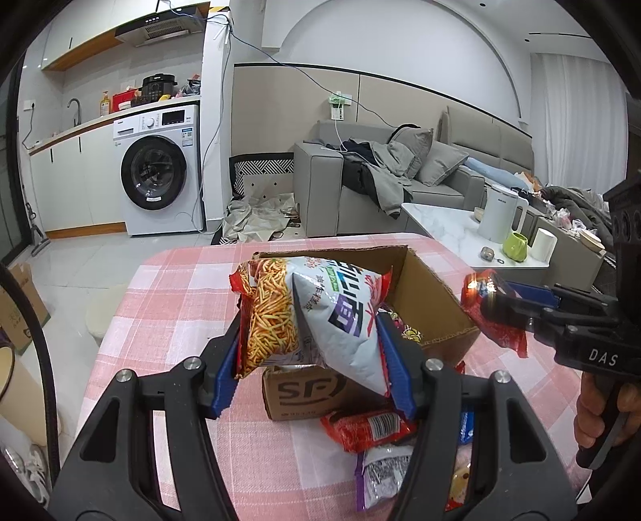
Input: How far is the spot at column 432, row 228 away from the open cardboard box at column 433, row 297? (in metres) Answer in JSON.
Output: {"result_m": 0.94}
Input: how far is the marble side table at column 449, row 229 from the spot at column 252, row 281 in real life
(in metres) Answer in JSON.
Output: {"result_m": 1.28}
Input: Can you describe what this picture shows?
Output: Black gripper jaws hold a snack packet over a table with a cardboard box and more packets, in a home with a sofa and a washing machine behind.
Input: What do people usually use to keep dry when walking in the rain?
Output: An umbrella
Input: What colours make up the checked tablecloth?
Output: Pink and white
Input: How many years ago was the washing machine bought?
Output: The photo can't tell me when the washing machine was bought.
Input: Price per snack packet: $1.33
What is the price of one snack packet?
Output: $1.33
